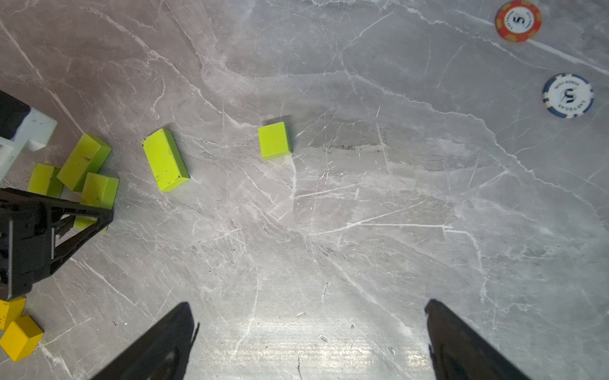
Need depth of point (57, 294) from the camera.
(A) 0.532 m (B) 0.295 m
B

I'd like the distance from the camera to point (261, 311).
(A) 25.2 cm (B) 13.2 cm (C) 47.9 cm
A

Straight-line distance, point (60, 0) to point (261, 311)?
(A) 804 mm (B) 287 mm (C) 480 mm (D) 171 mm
C

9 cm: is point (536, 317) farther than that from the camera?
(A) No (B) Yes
B

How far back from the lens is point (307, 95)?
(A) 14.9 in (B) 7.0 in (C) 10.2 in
C

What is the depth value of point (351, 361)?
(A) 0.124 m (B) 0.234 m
B

